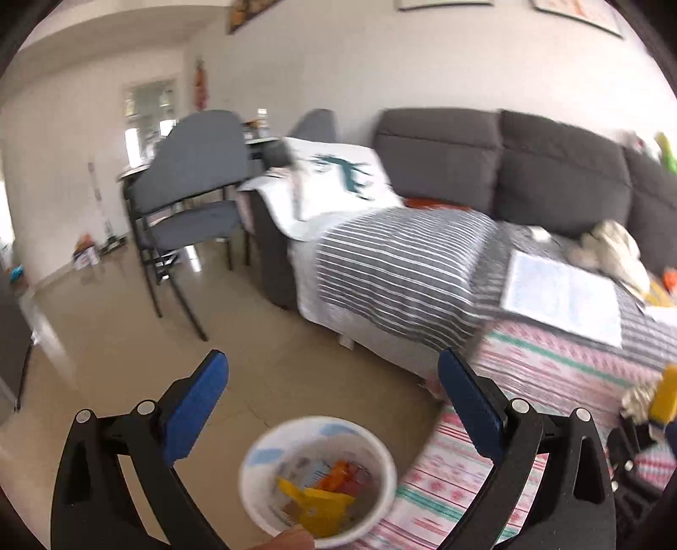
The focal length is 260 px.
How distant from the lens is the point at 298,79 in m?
1.347

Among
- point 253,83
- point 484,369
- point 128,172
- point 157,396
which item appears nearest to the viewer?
point 484,369

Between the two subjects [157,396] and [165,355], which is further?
[165,355]

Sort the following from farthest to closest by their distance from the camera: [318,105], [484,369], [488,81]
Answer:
[318,105]
[488,81]
[484,369]

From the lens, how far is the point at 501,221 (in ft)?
2.545

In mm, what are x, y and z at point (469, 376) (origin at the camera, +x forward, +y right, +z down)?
(84, 51, 36)

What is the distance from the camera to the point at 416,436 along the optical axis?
1.777ft

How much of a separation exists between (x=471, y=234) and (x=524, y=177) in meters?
0.357

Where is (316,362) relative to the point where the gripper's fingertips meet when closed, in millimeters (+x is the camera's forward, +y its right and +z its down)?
(671, -53, 228)

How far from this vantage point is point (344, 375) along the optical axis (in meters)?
0.746

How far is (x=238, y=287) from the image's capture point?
1.257 metres

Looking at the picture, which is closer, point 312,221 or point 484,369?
point 484,369

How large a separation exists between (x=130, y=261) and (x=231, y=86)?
6.075 ft

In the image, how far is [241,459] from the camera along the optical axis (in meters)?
0.520

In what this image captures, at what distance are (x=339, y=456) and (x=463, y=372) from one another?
35.6 cm

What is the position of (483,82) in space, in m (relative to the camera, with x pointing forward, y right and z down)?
(0.758, 0.667, -0.881)

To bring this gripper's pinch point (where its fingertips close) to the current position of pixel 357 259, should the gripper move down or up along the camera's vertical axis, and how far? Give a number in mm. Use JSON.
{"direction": "up", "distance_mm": 86}

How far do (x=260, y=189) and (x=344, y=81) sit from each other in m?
0.998

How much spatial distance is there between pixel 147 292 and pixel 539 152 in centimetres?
206.1

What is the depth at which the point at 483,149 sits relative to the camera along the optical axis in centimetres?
77.3

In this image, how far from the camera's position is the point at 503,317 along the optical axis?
1.369 ft

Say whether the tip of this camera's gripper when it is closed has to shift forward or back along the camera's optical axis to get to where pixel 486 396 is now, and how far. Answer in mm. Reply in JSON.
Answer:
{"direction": "back", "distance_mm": 59}

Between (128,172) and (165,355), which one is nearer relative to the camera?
(165,355)

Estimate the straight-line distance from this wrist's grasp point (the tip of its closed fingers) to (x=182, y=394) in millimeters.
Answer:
78

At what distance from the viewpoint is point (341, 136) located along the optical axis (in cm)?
135.8

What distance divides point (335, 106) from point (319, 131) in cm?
37.3

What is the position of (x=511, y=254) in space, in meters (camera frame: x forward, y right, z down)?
(0.536, 0.442, -0.065)
